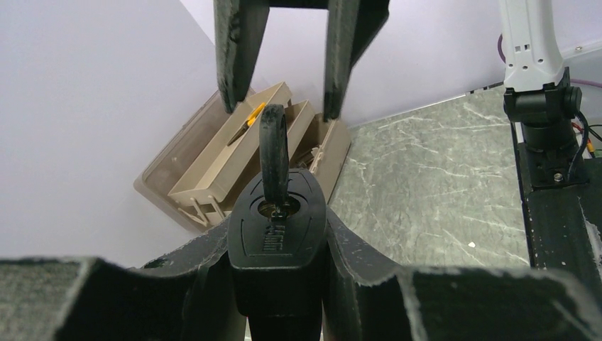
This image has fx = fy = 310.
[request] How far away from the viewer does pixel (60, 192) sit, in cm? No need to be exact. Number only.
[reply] 61
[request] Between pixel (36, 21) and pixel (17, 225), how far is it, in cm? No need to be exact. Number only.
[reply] 41
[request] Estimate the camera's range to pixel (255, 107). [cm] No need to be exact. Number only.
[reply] 91
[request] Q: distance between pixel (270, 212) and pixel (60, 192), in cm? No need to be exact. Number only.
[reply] 69
